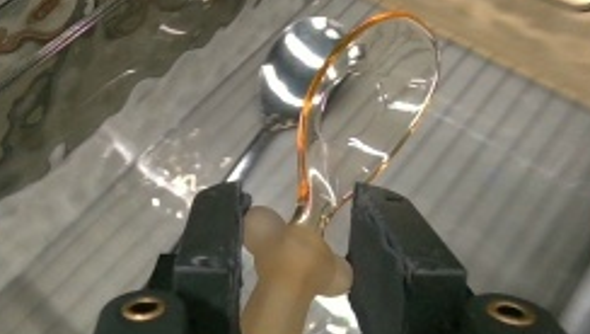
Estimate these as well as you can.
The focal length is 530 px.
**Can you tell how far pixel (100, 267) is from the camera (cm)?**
Around 19.6 cm.

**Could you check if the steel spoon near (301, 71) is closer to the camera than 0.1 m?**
No.

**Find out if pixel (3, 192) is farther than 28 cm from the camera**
No.

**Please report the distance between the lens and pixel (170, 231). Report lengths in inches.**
Around 8.0 in.

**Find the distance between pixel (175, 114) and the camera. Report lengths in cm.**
Around 22.9 cm.

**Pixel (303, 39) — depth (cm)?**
Around 22.2 cm.

